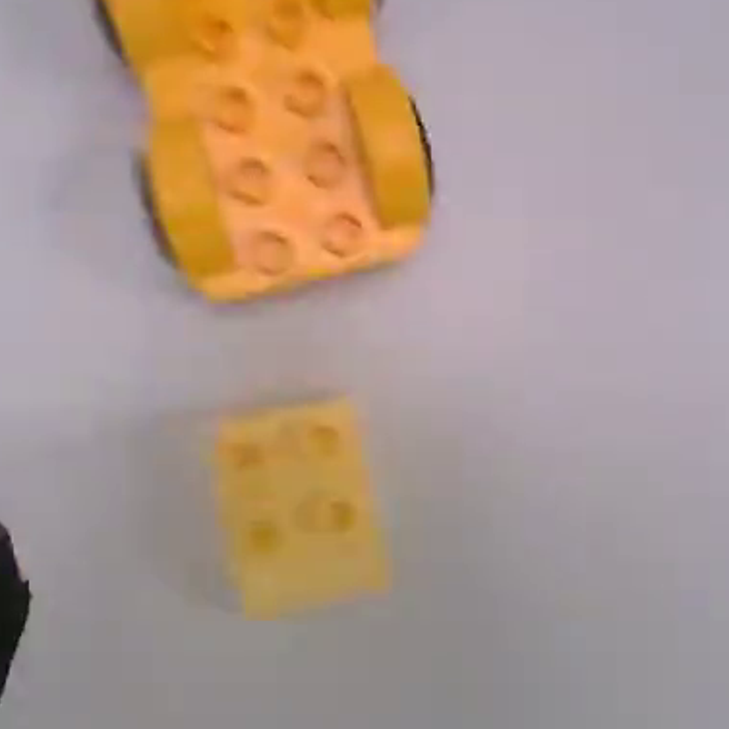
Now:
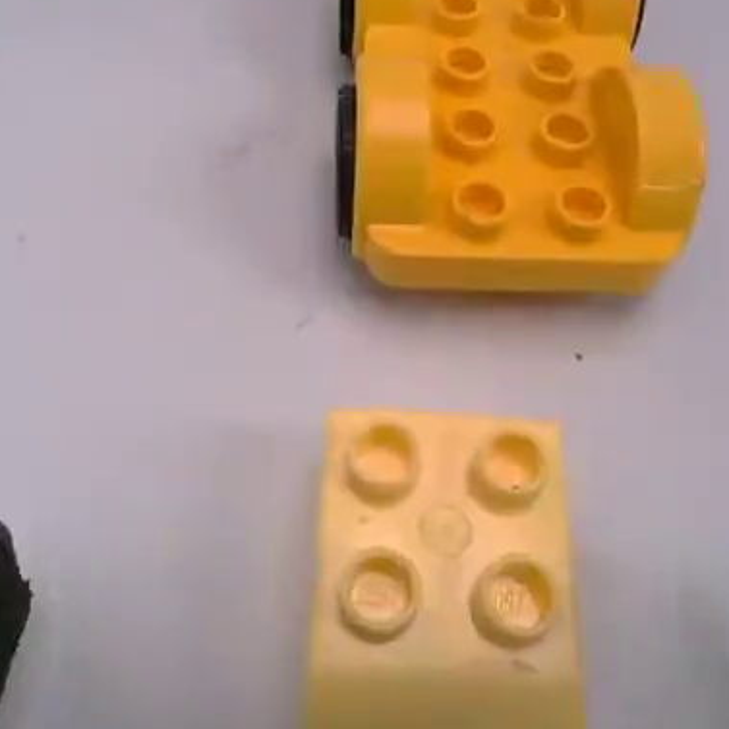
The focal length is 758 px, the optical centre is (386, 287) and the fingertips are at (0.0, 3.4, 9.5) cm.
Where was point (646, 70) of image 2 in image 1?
[379, 80]
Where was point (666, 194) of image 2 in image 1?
[403, 207]
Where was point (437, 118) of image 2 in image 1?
[223, 168]
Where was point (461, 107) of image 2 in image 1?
[238, 152]
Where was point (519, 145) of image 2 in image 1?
[293, 174]
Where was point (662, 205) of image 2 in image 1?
[402, 210]
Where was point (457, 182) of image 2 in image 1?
[251, 228]
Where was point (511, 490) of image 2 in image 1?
[326, 457]
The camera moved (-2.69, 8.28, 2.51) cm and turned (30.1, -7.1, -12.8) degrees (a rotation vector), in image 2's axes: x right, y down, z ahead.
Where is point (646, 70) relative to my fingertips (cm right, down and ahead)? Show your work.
Same point in image 1: (379, 80)
Lens distortion: small
Without the rotation = (379, 80) rotated by (-30.1, 7.1, 12.8) degrees = (476, 499)
Shift in y = 499 − 70 = 429 px
Pixels from centre = 499 − 287 = 212 px
Depth = (focal length × move down − pixels from centre × move ahead) ÷ shift = (758 × 8.28 − 212 × 2.51) ÷ 429 = (6276.24 − 532.12) ÷ 429 = 5744.12 ÷ 429 = 13.4 cm
Right of the camera = (x − centre x) × depth ÷ focal length = (646 − 386) × 13.4 ÷ 758 = 4.6 cm
Down from the camera = (y − centre y) × depth ÷ focal length = (70 − 287) × 13.4 ÷ 758 = -3.8 cm
From the fingertips = (right, down, depth) − fingertips = (4.6, -3.8, 13.4) − (0.0, 3.4, 9.5) = (4.6, -7.2, 3.9) cm
Would closing now pinch that exact spot? no
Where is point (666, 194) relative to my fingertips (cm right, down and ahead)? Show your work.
Same point in image 1: (403, 207)
Lens distortion: small
Without the rotation = (403, 207) rotated by (-30.1, 7.1, 12.8) degrees = (476, 642)
Shift in y = 642 − 194 = 448 px
Pixels from centre = 642 − 287 = 355 px
Depth = (focal length × move down − pixels from centre × move ahead) ÷ shift = (758 × 8.28 − 355 × 2.51) ÷ 448 = (6276.24 − 891.05) ÷ 448 = 5385.19 ÷ 448 = 12.0 cm
Right of the camera = (x − centre x) × depth ÷ focal length = (666 − 386) × 12.0 ÷ 758 = 4.4 cm
Down from the camera = (y − centre y) × depth ÷ focal length = (194 − 287) × 12.0 ÷ 758 = -1.5 cm
From the fingertips = (right, down, depth) − fingertips = (4.4, -1.5, 12.0) − (0.0, 3.4, 9.5) = (4.4, -4.9, 2.5) cm
Would closing now pinch that exact spot? no
